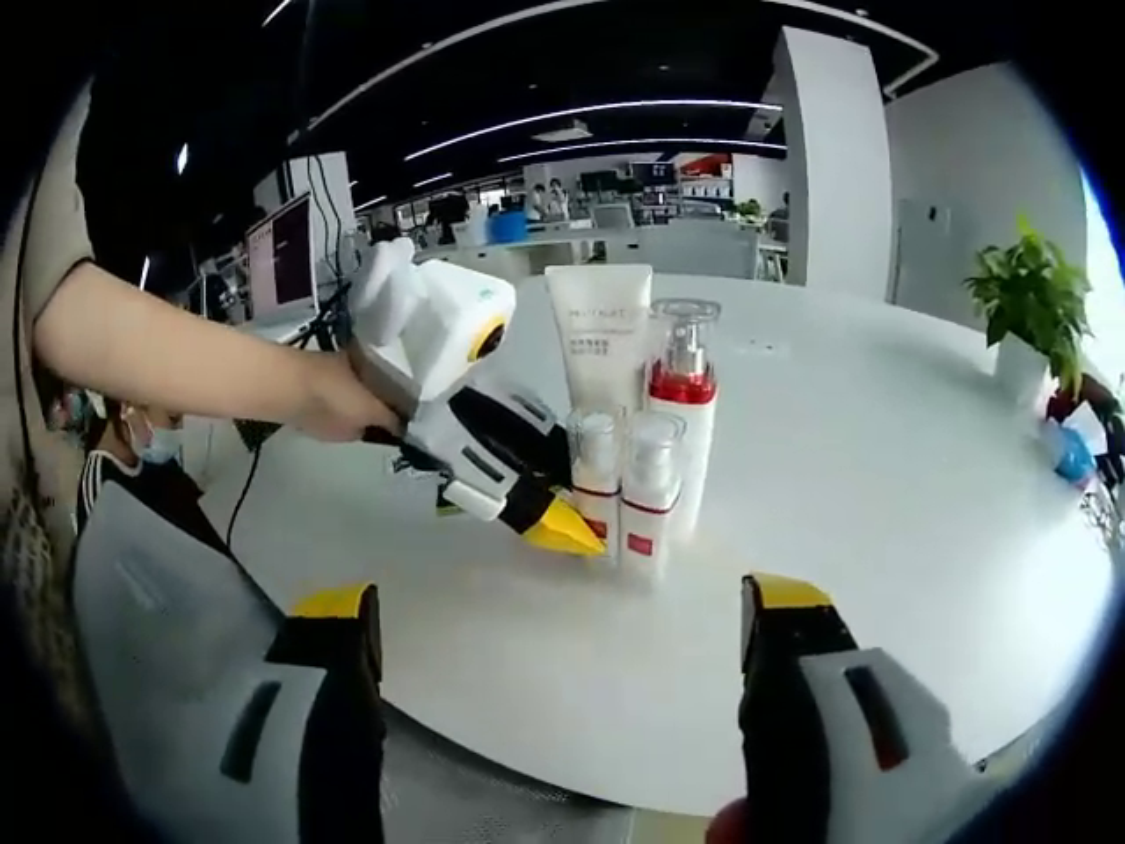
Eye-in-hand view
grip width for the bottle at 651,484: 28 mm
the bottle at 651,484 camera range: 173 mm
